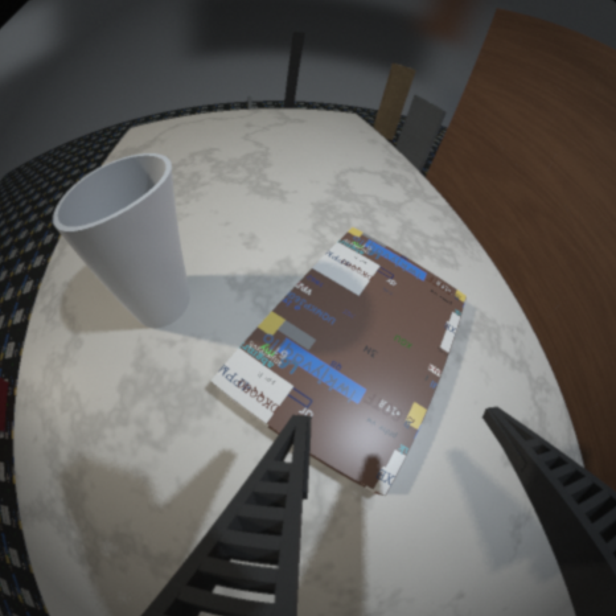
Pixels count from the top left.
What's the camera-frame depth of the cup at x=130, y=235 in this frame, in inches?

The cup at x=130, y=235 sits about 4.3 in away.

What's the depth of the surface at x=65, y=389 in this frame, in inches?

About 5.7 in.

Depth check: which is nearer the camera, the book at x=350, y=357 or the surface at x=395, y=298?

It looks like the book at x=350, y=357 is nearer.

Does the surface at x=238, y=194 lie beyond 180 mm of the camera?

Yes

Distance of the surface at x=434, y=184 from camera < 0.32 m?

No

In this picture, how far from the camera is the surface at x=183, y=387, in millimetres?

About 163 mm.

